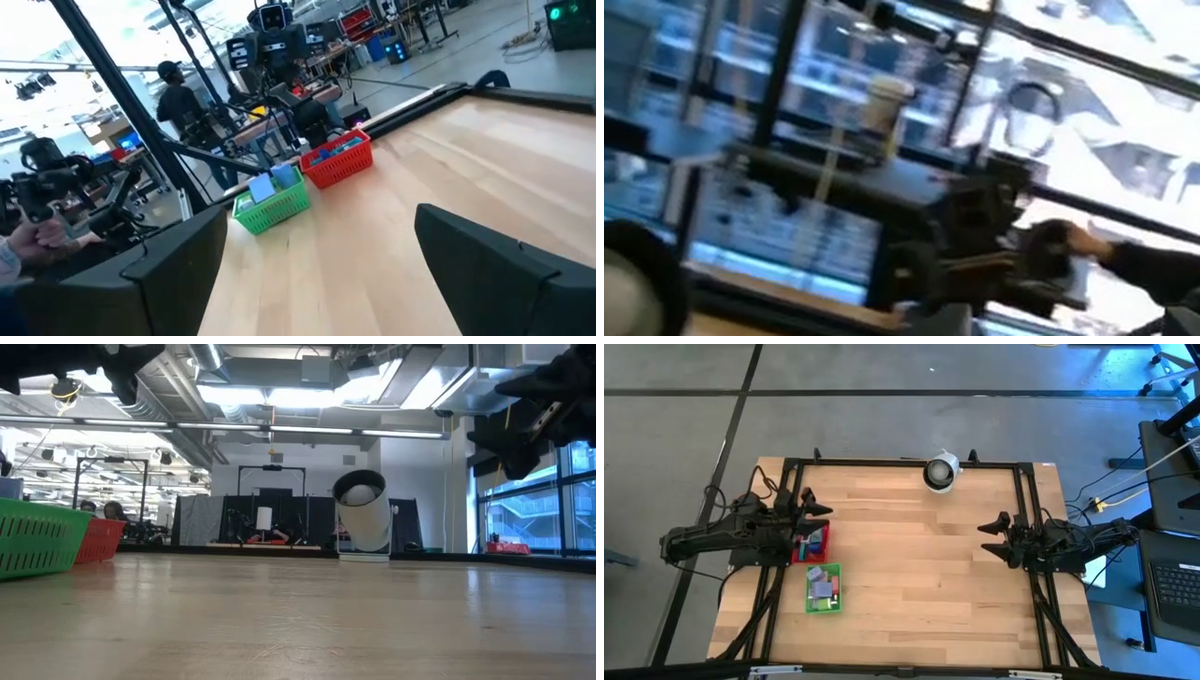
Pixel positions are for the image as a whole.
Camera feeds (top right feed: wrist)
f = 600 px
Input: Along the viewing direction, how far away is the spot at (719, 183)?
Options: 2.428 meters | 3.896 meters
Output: 2.428 meters
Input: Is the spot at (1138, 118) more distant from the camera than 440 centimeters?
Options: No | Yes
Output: No
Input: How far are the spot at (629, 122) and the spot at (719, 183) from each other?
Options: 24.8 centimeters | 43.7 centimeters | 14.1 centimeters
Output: 43.7 centimeters
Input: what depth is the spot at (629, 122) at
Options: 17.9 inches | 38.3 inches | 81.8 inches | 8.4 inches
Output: 81.8 inches
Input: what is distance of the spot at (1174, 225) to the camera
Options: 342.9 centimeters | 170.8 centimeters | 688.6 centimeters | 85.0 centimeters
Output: 342.9 centimeters
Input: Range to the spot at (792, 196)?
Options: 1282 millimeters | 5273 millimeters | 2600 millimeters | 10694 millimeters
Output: 1282 millimeters
